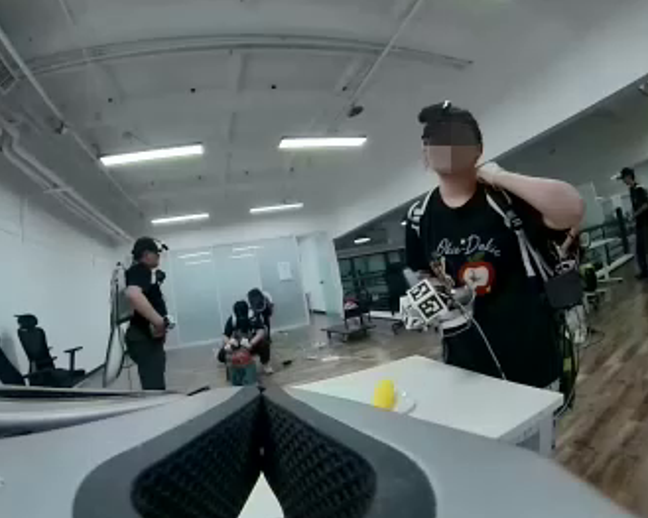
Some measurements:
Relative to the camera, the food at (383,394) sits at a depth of 0.72 metres.
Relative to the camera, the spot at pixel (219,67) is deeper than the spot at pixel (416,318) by 1.83 metres.
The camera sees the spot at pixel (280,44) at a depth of 2.30 metres.
